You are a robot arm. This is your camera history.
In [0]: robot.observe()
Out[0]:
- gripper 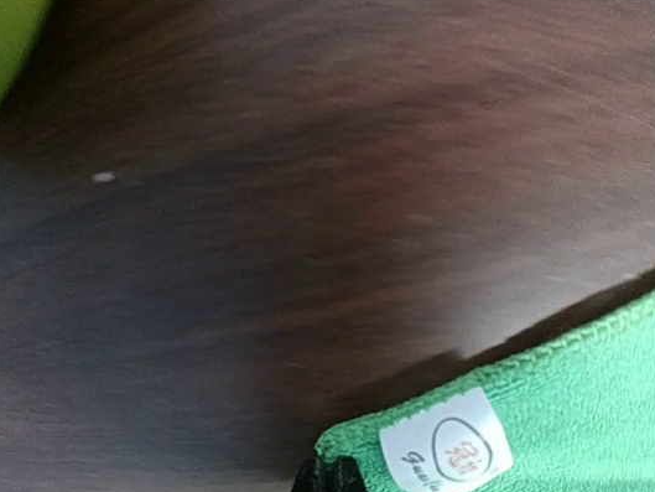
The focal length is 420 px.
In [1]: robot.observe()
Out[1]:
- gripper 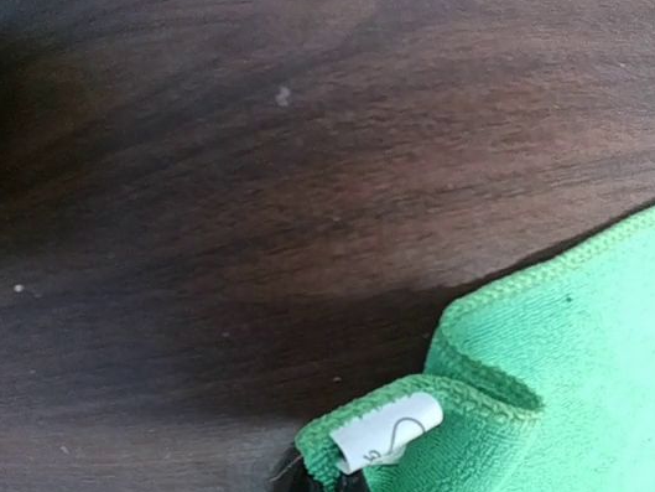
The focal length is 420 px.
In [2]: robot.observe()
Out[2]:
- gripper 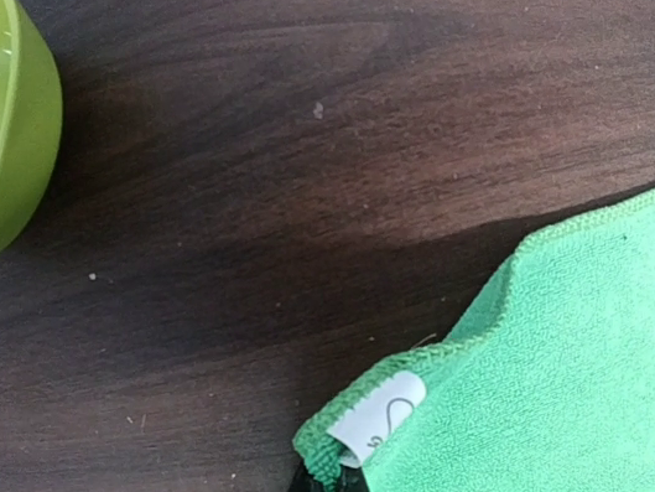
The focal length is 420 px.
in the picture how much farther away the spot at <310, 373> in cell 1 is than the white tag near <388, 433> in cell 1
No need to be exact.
About 1 in further away.

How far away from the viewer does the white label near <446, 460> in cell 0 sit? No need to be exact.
About 3 in.

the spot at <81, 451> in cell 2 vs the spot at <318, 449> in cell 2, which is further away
The spot at <81, 451> in cell 2 lies farther out.

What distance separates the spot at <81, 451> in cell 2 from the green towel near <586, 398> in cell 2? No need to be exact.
Best guess: 8 in.

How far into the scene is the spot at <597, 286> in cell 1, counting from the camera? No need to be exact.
The spot at <597, 286> in cell 1 sits about 4 in away.

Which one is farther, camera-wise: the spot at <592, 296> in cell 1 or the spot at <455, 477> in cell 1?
My answer is the spot at <592, 296> in cell 1.

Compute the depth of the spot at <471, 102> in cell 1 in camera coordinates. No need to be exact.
About 4 in from the camera.

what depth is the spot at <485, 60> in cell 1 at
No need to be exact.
Roughly 4 in from the viewpoint.

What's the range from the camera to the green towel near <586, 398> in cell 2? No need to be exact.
5 in or so.

